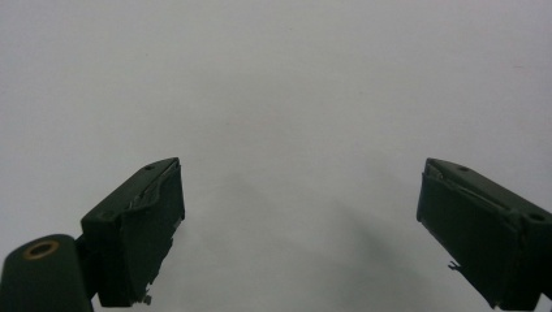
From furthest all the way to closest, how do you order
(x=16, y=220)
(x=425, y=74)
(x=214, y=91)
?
(x=425, y=74), (x=214, y=91), (x=16, y=220)

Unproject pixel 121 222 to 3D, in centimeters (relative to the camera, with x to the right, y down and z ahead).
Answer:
(-3.3, 1.5, 6.1)

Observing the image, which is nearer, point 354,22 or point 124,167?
point 124,167

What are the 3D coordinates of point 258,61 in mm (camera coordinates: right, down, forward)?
(-9, -52, 155)

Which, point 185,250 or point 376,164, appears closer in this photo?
point 185,250

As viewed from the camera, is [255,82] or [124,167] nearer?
[124,167]

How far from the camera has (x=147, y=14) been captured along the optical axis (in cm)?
16.2

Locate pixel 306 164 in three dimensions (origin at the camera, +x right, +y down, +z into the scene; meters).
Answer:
(0.014, 0.004, 0.129)

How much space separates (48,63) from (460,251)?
186 millimetres

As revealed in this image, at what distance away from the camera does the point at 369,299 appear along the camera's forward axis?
0.346ft

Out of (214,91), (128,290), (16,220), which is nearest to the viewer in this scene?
(128,290)

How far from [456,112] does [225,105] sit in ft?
0.413

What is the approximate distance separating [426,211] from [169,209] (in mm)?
77

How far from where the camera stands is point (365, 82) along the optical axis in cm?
15.8

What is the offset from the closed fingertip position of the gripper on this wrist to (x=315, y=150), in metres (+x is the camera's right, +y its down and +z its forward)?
(0.010, -0.009, 0.021)

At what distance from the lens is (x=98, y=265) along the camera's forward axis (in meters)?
0.062

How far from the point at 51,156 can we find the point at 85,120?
0.067 ft

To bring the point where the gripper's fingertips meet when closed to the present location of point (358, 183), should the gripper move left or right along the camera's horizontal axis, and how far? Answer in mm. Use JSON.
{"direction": "right", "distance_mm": 29}

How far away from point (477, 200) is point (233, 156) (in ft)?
0.295

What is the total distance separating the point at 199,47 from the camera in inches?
6.08

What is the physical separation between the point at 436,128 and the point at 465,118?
0.068ft

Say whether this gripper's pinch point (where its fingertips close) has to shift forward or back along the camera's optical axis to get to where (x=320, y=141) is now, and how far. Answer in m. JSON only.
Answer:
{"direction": "forward", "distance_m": 0.023}

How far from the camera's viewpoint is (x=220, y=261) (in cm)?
10.5

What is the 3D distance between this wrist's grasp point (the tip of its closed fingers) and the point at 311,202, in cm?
1.7

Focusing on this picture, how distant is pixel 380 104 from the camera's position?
5.96 inches

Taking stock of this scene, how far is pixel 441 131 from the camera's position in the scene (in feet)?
0.486

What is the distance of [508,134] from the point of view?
0.153 m
